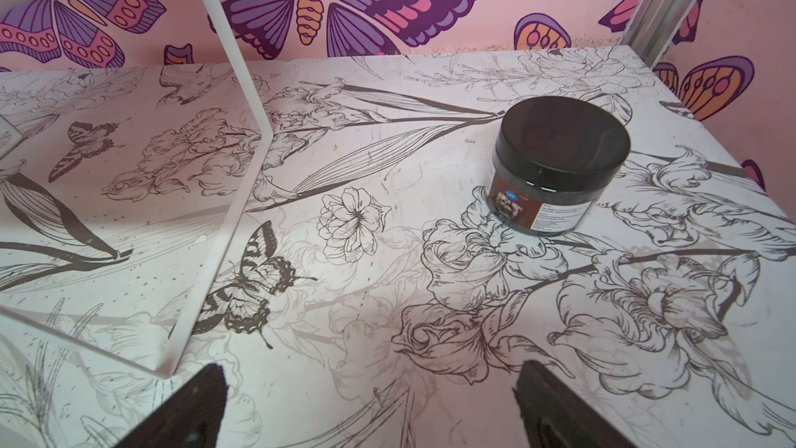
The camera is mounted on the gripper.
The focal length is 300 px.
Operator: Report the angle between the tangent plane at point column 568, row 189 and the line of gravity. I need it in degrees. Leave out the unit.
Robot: 4
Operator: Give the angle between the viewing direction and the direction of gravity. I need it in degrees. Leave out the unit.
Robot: 37
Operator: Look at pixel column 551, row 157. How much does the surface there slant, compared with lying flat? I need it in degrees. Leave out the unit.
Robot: 4
